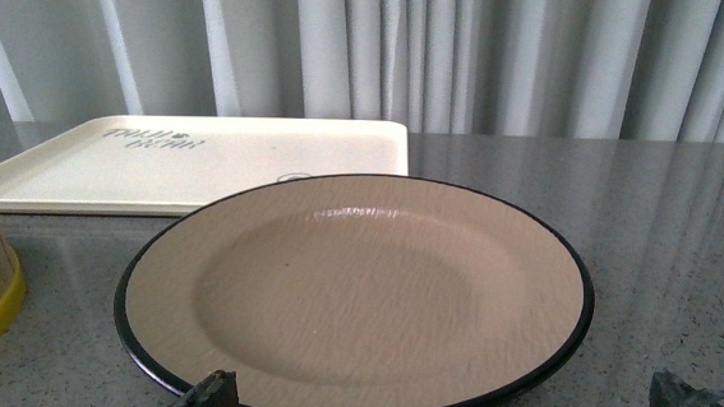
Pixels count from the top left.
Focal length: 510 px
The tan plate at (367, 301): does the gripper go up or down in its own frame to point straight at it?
In the end effector's frame, the vertical direction toward the tan plate at (367, 301) is down.

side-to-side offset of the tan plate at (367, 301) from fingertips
0.021 meters left to line up with the tan plate at (367, 301).

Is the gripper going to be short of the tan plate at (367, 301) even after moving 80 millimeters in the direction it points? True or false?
True

